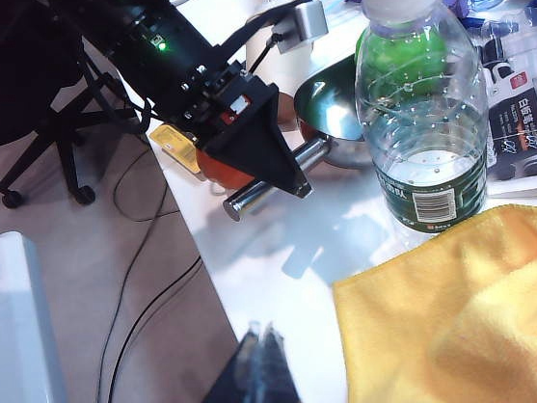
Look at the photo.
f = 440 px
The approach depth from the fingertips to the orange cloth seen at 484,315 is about 8.7 centimeters.
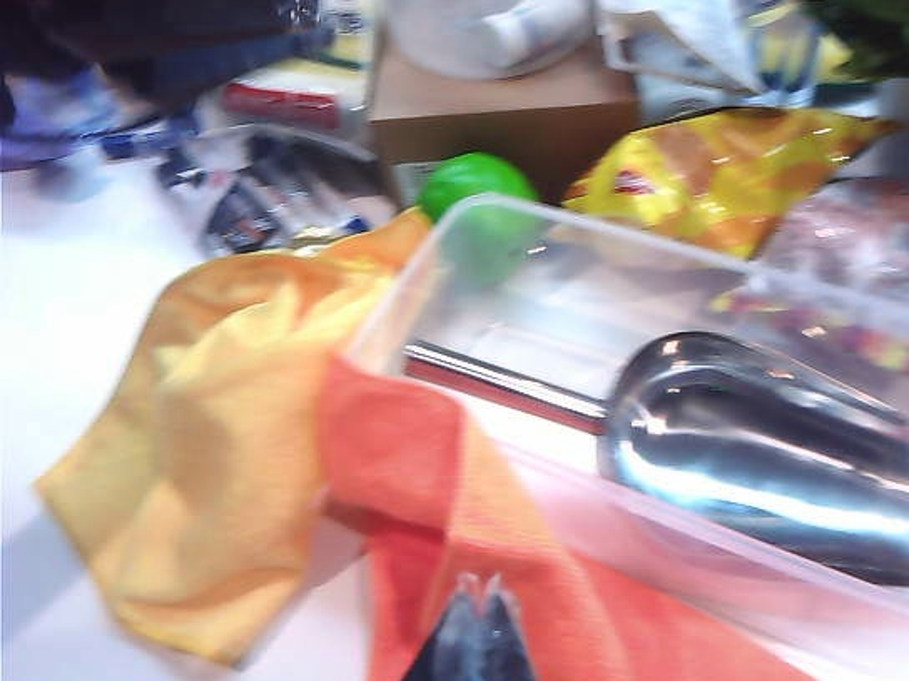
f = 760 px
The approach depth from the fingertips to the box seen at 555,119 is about 41.5 centimeters.
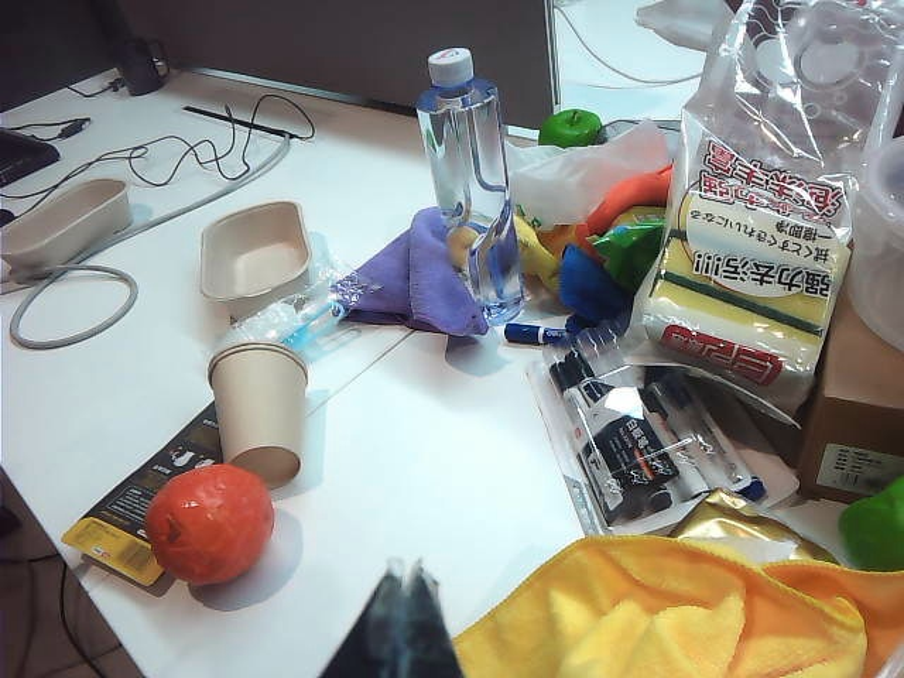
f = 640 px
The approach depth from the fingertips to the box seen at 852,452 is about 22.8 centimeters.
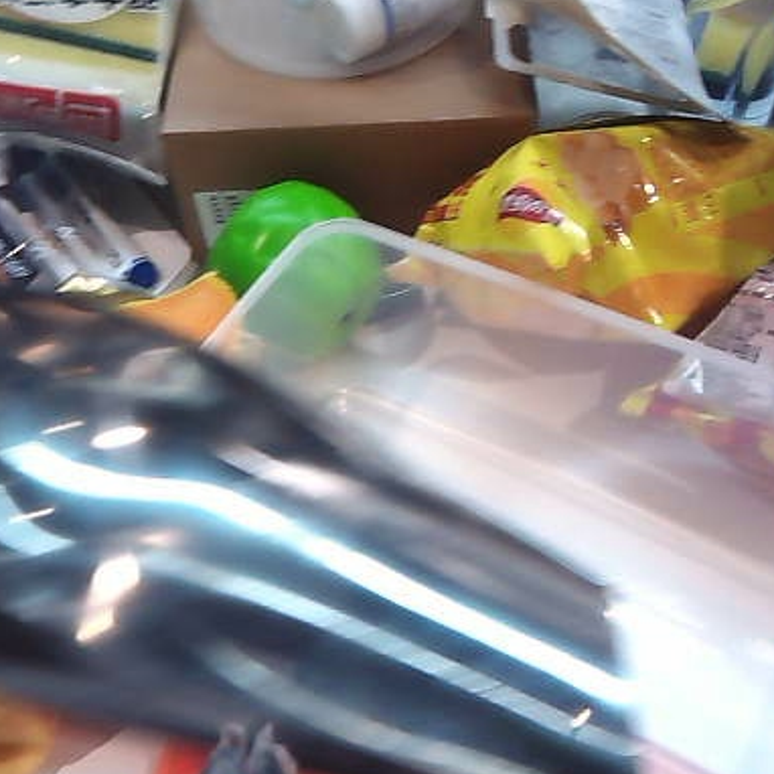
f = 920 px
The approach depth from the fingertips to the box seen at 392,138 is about 36.8 centimeters.
